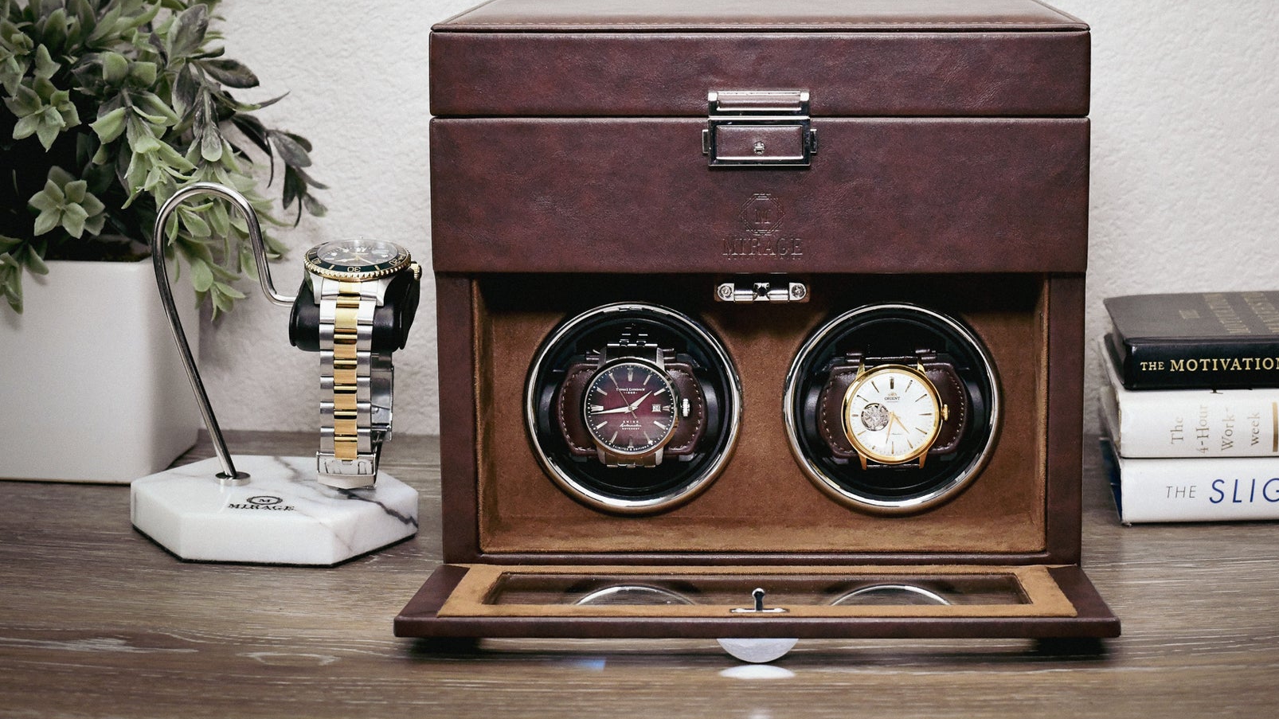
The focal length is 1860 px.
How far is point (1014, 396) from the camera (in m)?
0.730
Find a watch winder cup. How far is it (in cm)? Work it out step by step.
Location: (632, 407)
Edges: (526, 387), (737, 427)
Size in pixels = √((737 - 526)² + (427 - 387)²) = 215 px
Actual size ≈ 8.4 cm
Distance = focal length × actual size / size in pixels = 1860 × 8.4 / 215 = 72.7 cm
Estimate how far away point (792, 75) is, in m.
0.685
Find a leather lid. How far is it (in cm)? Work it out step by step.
Location: (761, 55)
Edges: (431, 55), (1087, 55)
Size in pixels = 1087 - 431 = 656 px
Actual size ≈ 24.2 cm
Distance = focal length × actual size / size in pixels = 1860 × 24.2 / 656 = 68.6 cm
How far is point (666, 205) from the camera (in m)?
0.692
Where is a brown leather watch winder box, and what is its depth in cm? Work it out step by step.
Location: (761, 317)
Edges: (439, 305), (1077, 330)
Size in pixels = √((1077 - 439)² + (330 - 305)²) = 638 px
Actual size ≈ 23.9 cm
Distance = focal length × actual size / size in pixels = 1860 × 23.9 / 638 = 69.7 cm
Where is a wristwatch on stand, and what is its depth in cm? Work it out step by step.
Location: (355, 348)
Edges: (349, 487), (358, 240)
Size in pixels = √((358 - 349)² + (487 - 240)²) = 247 px
Actual size ≈ 9.6 cm
Distance = focal length × actual size / size in pixels = 1860 × 9.6 / 247 = 72.3 cm
